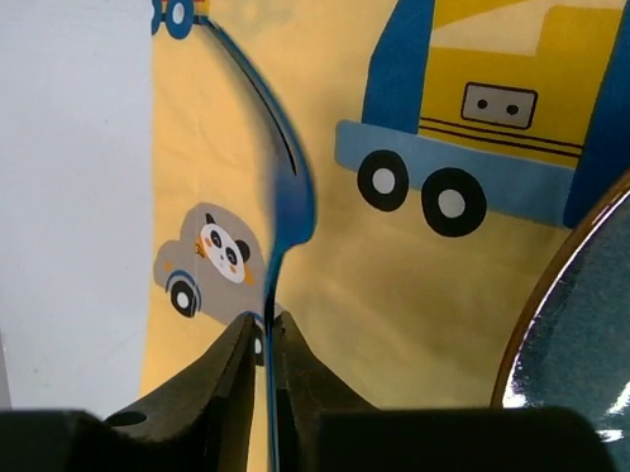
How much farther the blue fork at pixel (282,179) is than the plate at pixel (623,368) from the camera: seven centimetres.
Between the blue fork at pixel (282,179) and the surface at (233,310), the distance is six centimetres.
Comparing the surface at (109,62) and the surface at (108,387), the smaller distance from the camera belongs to the surface at (109,62).
